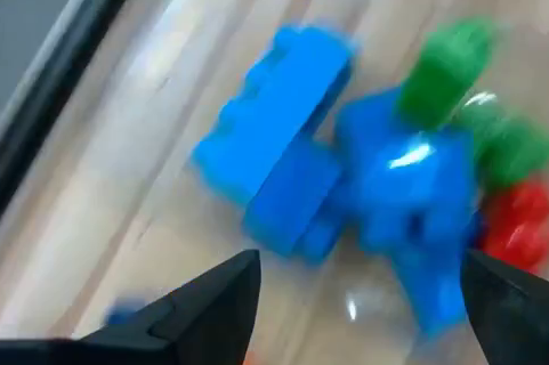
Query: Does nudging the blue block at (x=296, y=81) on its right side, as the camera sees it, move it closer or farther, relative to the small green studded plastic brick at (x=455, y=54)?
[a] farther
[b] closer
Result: a
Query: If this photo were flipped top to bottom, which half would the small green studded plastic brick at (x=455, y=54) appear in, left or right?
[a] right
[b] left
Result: a
